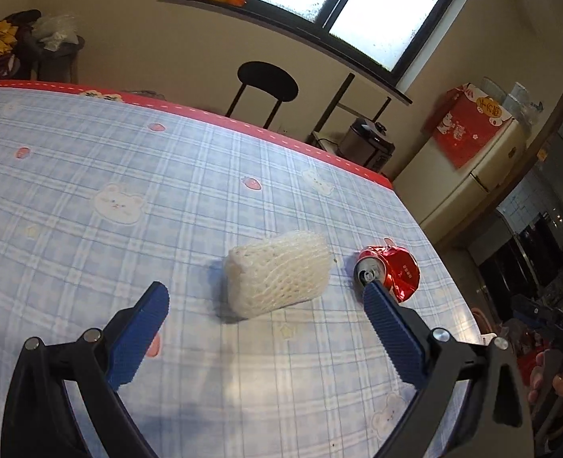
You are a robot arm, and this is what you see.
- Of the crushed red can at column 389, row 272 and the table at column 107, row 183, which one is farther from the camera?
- Depth comparison of the table at column 107, row 183 and the crushed red can at column 389, row 272: the farther is the crushed red can.
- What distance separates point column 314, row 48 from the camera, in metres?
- The estimated depth of point column 314, row 48 from the camera is 0.979 metres.
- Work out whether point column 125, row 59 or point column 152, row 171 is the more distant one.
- From the camera's viewpoint, the farther of point column 125, row 59 and point column 152, row 171 is point column 125, row 59.
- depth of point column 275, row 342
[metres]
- The picture puts point column 275, row 342 at a depth of 0.217 metres.
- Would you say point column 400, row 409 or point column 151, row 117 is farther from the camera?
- Checking point column 400, row 409 against point column 151, row 117, the farther from the camera turns out to be point column 151, row 117.
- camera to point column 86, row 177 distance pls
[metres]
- The z-distance from the camera to point column 86, row 177 is 0.217 metres.
